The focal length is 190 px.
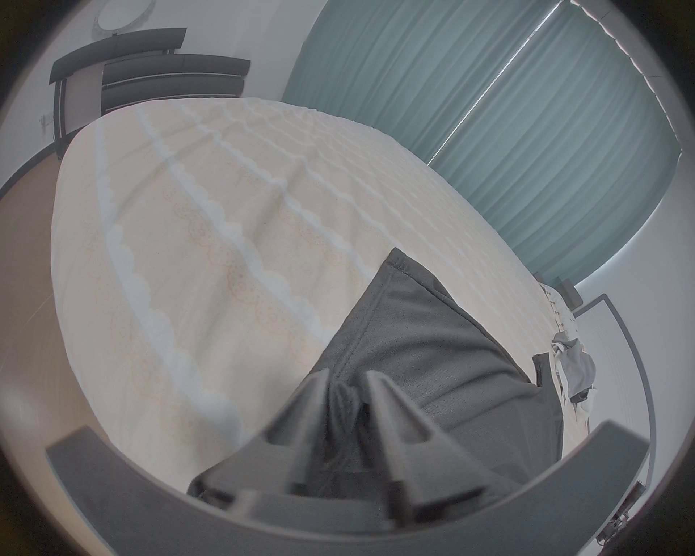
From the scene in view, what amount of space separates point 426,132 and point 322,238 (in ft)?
5.151

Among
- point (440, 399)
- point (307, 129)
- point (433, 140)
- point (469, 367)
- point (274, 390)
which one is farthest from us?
point (433, 140)

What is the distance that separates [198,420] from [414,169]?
2.713ft

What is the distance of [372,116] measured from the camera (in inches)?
49.24

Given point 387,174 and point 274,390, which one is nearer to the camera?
point 274,390

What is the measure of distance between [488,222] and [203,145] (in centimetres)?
173.4

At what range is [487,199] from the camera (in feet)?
3.837

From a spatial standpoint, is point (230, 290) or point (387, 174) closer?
point (230, 290)

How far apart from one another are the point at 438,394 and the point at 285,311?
0.125m

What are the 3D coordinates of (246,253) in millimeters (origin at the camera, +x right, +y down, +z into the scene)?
(-71, -17, 124)

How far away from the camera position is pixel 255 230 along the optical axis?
0.454 feet

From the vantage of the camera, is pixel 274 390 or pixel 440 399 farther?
pixel 440 399

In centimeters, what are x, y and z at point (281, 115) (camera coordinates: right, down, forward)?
(-15.8, -39.4, 35.4)

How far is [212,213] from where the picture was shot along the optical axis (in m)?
0.126

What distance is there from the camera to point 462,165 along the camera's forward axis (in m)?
1.139

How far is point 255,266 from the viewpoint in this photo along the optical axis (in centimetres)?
12.4

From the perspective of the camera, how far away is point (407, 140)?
4.081 feet

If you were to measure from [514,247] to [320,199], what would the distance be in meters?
1.771

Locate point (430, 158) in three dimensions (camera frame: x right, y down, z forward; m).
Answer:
(0.652, -0.927, 1.236)

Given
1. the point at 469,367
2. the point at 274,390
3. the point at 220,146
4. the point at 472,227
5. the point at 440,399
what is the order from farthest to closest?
the point at 472,227
the point at 220,146
the point at 469,367
the point at 440,399
the point at 274,390

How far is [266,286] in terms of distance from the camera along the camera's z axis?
0.120 m

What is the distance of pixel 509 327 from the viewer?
0.911 feet

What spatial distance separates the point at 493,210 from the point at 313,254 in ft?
5.392
